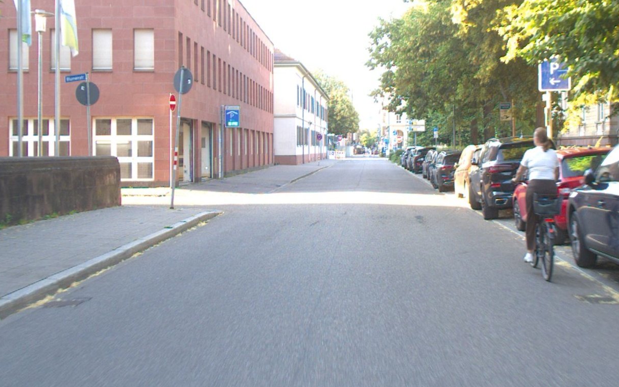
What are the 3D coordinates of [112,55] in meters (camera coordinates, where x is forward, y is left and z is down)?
(30.08, 7.15, -4.77)

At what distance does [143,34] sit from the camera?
1179 inches

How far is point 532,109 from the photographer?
36.4 metres

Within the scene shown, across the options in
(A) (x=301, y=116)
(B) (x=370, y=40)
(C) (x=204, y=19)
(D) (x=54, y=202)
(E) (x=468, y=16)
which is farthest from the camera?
(A) (x=301, y=116)

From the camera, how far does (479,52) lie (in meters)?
30.4

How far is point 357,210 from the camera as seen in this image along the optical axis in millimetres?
20639

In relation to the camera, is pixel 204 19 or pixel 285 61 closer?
pixel 204 19

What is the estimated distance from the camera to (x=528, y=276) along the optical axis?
10.2 m

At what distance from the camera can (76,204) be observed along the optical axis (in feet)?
58.7

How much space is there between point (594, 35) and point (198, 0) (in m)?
20.2

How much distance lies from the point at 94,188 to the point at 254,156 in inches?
1363

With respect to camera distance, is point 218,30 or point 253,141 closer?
point 218,30

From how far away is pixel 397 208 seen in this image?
2159 cm

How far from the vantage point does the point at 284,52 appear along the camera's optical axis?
71.3 metres

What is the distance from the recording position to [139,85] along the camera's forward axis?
29911 mm

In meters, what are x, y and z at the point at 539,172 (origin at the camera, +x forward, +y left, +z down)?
(10.06, -2.84, -0.25)

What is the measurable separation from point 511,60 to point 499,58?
394 centimetres

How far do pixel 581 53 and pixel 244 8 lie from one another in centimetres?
3186

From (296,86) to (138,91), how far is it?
4119 centimetres

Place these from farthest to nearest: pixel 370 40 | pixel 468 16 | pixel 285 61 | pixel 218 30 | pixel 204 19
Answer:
pixel 285 61 > pixel 370 40 > pixel 218 30 > pixel 204 19 > pixel 468 16

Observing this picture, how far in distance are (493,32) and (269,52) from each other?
34619 millimetres

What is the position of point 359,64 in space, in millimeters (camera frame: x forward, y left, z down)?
(48740, -2995, -7318)
